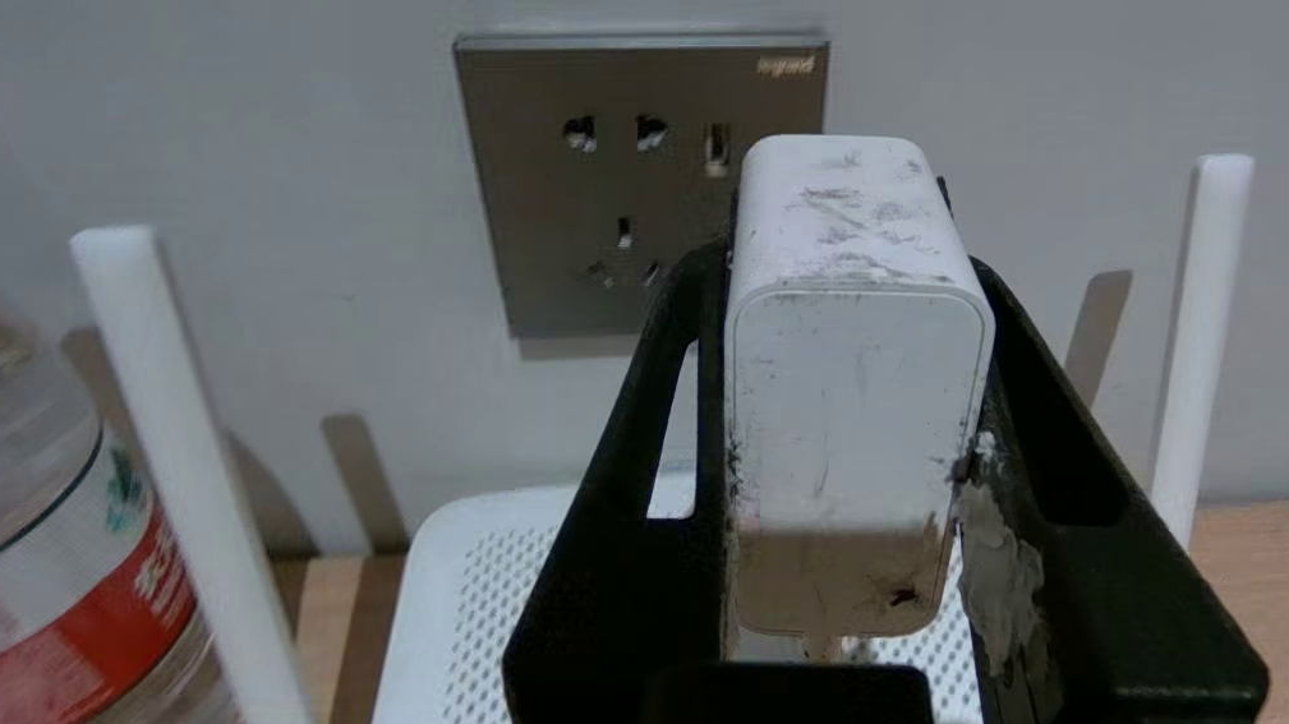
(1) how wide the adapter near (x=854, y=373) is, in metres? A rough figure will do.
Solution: approx. 0.03 m
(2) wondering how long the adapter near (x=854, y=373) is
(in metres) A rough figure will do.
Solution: approx. 0.07 m
